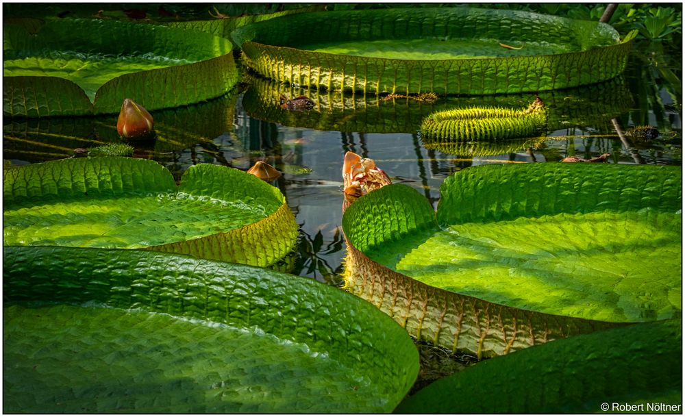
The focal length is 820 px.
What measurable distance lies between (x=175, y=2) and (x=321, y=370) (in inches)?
286

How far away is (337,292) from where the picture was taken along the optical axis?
2139 millimetres

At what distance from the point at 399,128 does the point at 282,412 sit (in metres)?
3.42

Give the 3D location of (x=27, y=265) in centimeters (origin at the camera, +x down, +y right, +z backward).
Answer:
(17, -96, -251)

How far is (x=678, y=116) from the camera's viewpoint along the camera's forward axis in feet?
17.5

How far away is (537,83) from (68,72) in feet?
11.2

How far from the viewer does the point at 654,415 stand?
181 cm

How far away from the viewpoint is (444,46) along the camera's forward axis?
6828 mm

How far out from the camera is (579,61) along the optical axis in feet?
19.5

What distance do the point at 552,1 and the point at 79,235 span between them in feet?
19.1

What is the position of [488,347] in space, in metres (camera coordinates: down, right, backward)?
(0.41, 0.42, -2.41)

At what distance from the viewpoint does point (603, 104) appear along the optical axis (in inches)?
222

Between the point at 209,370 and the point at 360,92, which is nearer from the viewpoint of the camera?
the point at 209,370

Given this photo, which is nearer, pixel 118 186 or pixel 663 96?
pixel 118 186

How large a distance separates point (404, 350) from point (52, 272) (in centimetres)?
121

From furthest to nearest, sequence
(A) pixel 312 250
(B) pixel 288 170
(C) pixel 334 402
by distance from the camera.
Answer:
(B) pixel 288 170 → (A) pixel 312 250 → (C) pixel 334 402

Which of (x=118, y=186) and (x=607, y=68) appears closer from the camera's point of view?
(x=118, y=186)

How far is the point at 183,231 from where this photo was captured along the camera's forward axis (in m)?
3.11

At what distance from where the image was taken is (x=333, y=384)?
2000mm

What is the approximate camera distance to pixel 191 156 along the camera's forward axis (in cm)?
451

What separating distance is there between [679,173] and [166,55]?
4.40 metres

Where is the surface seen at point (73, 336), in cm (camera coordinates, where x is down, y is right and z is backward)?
(36, -75, -230)

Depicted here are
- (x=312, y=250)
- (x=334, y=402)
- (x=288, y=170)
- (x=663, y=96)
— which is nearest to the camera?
(x=334, y=402)
